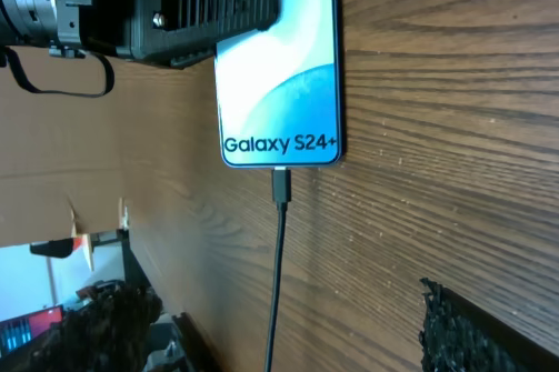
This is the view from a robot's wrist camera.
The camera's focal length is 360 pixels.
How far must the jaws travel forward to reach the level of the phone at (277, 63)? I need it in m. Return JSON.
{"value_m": 0.15}

